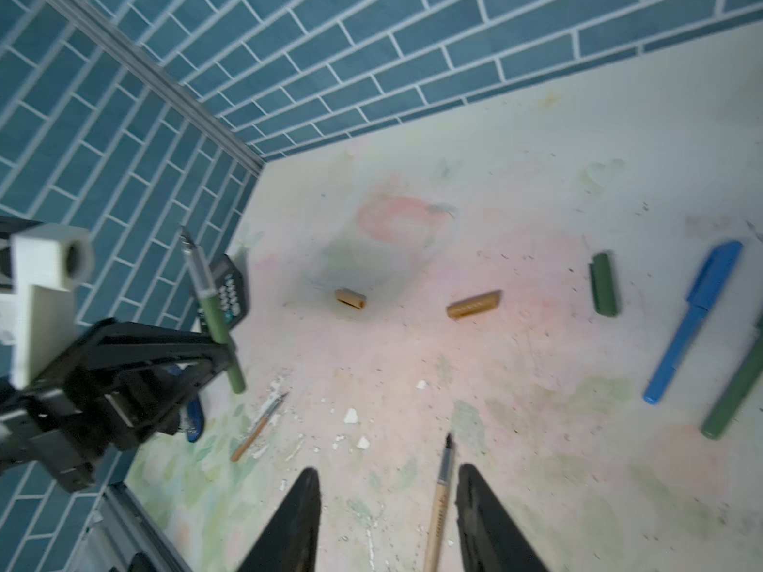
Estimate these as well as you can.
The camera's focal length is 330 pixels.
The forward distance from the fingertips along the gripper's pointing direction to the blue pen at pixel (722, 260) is 18.1 cm.
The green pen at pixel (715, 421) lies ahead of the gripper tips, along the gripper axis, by 10.5 cm.
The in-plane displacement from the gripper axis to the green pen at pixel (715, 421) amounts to 23.9 cm to the right and 9.1 cm down.
